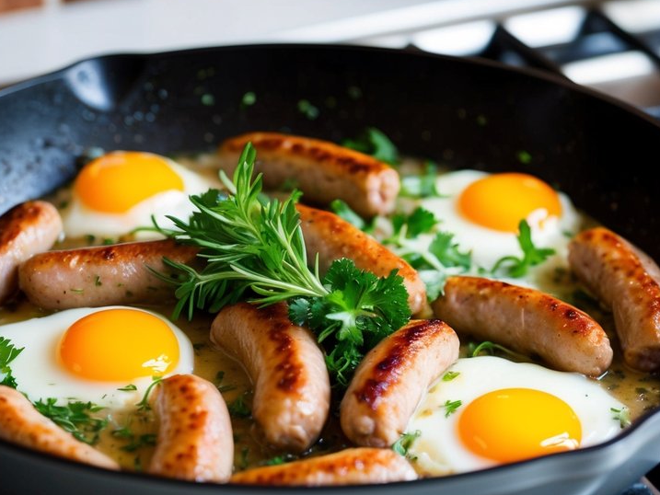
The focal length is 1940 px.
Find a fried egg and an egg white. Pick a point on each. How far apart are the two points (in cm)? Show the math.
Fried egg: pixel (507, 417), depth ≈ 82.9 cm
Egg white: pixel (492, 378), depth ≈ 87.1 cm
Gap in the image plane ≈ 1.6 cm
Depth gap = 87.1 - 82.9 = 4.2 cm
Distance = sqrt(gap in the image plane^2 + depth gap^2) = sqrt(1.6^2 + 4.2^2) = 4.5 cm
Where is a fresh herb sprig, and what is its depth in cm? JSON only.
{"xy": [279, 271], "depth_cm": 87.5}
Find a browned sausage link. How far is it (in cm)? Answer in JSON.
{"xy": [334, 469], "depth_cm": 74.9}
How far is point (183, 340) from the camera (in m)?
0.908
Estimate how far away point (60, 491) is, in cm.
71.5
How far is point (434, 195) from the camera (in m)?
1.016
